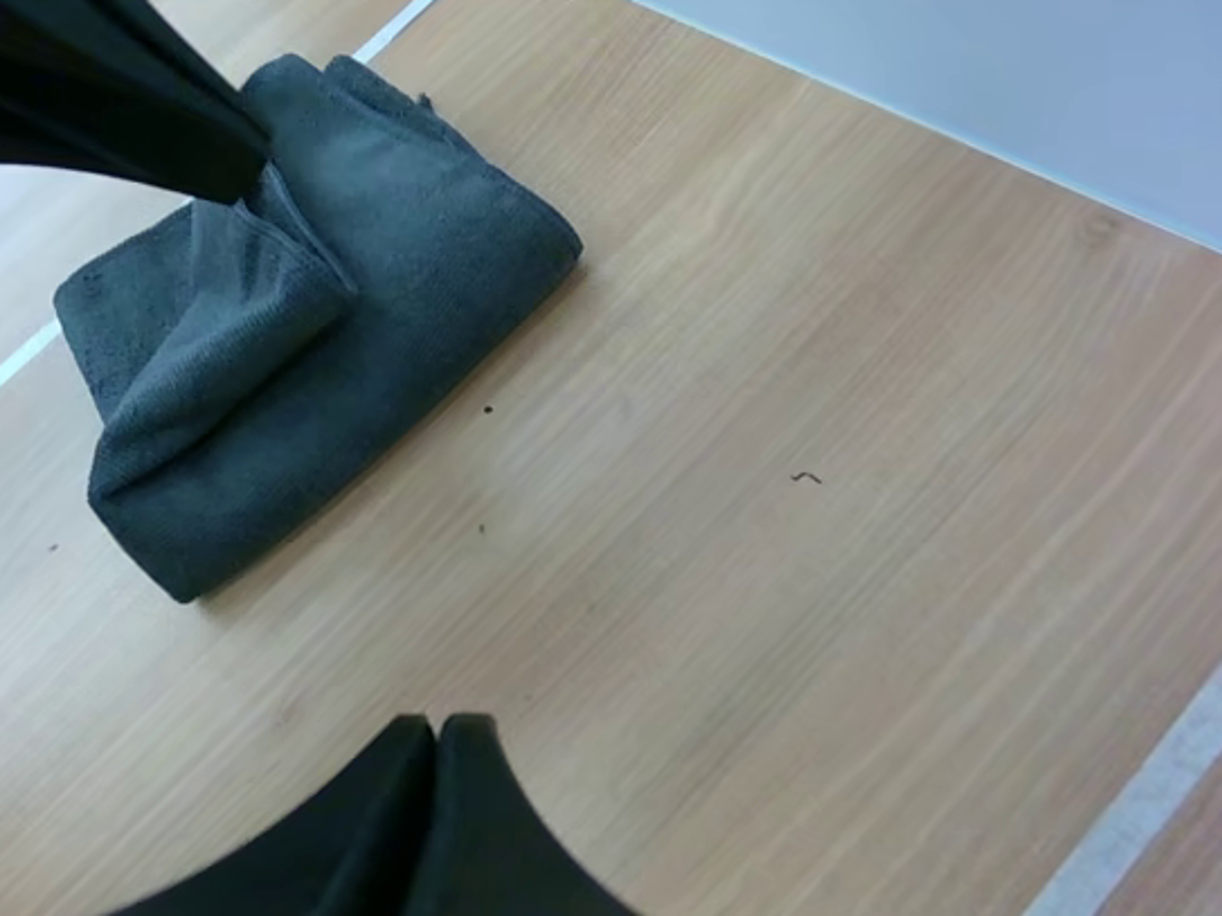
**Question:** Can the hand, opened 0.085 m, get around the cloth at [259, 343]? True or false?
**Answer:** False

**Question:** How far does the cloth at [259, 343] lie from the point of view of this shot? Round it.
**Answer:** 0.31 m

